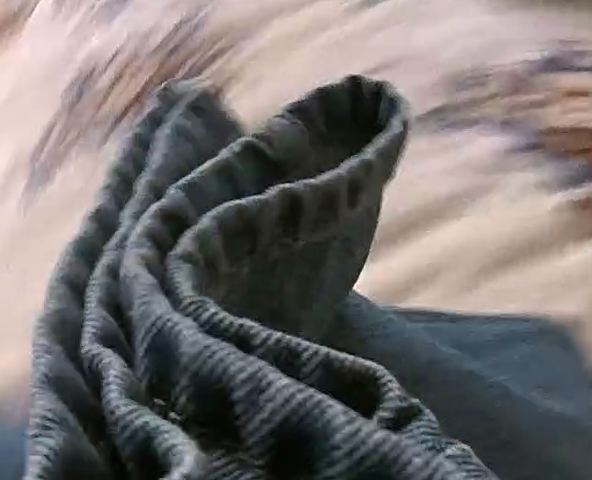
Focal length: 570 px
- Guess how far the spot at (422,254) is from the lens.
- The estimated depth of the spot at (422,254) from the camera is 22.0 centimetres.
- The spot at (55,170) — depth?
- The depth of the spot at (55,170) is 29.3 centimetres.
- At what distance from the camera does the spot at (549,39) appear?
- In this image, the depth of the spot at (549,39) is roughly 29.2 centimetres.
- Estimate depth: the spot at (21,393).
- The range from the camera to the spot at (21,393) is 20.7 centimetres.
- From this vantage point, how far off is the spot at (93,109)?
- The distance from the camera to the spot at (93,109) is 32.0 centimetres.
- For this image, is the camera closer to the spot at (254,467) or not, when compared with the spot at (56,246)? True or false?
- True.
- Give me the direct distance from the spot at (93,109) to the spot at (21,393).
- The Euclidean distance from the spot at (93,109) to the spot at (21,393) measures 18.3 centimetres.
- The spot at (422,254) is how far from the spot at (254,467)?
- The direct distance between the spot at (254,467) and the spot at (422,254) works out to 16.6 centimetres.
